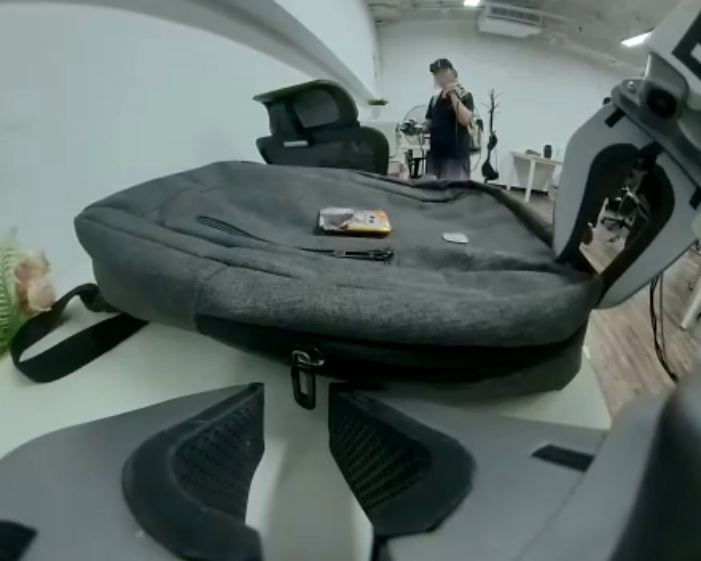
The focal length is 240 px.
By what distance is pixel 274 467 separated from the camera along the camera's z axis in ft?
0.305

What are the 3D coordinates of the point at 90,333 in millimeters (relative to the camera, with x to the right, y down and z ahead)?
(-197, 47, 117)

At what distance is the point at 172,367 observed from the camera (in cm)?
12.9

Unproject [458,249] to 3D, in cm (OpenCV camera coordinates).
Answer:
(7.4, -2.0, 16.3)

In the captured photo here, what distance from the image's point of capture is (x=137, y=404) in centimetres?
10.3

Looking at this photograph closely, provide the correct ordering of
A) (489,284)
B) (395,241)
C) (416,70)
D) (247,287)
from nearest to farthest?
1. (247,287)
2. (489,284)
3. (395,241)
4. (416,70)

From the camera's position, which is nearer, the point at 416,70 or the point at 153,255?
the point at 153,255

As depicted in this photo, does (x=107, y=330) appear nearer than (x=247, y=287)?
No

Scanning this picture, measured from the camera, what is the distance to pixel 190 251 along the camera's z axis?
115 millimetres

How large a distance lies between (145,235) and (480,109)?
500.3 cm

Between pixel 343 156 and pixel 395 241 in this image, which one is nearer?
pixel 395 241

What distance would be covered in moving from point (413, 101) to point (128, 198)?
15.852 feet

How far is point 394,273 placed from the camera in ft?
0.429

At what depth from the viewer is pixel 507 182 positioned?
12.552 ft

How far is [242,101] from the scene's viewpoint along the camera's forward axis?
75.7 centimetres

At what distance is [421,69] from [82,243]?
508.8 centimetres

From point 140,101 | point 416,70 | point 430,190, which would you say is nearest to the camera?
point 430,190

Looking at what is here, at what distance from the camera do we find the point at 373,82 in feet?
9.965

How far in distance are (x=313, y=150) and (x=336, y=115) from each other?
13.1 cm

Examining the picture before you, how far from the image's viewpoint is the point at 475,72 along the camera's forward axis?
3.227 metres

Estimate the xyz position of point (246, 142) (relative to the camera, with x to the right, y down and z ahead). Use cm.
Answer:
(-40.8, -57.1, 83.0)

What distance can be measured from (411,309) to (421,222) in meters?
0.198

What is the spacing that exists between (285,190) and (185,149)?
58.5cm
